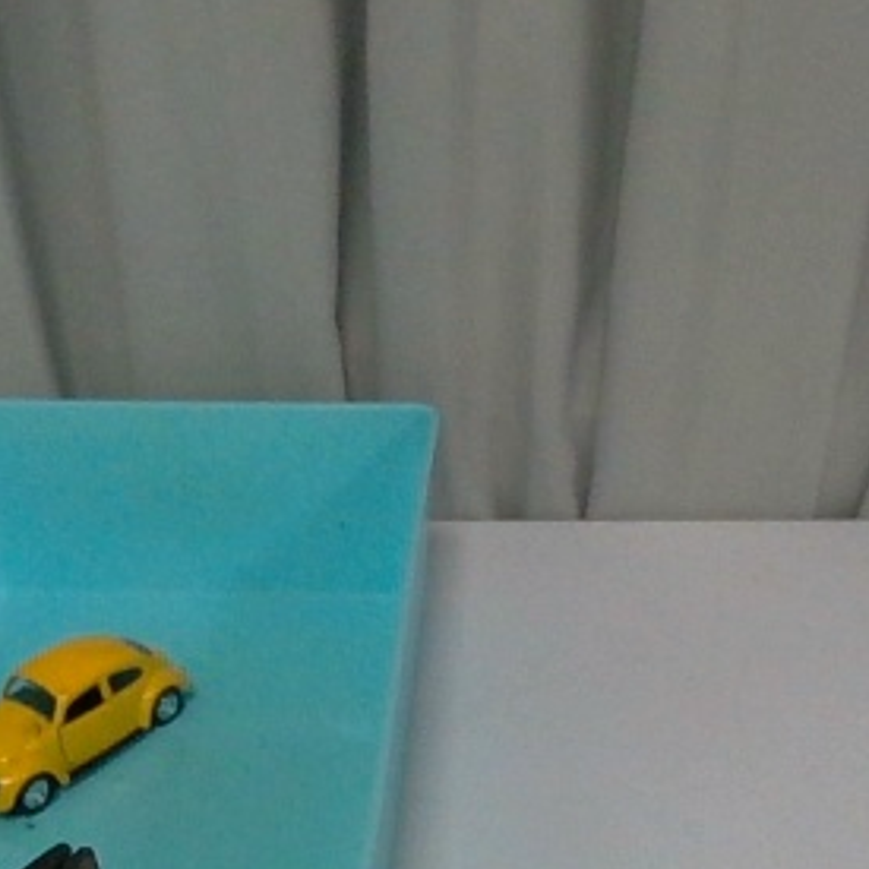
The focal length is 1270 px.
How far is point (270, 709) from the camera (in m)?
0.54
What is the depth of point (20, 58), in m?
0.55
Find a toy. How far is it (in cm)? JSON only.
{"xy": [86, 696], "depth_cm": 46.9}
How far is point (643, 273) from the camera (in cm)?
59.1
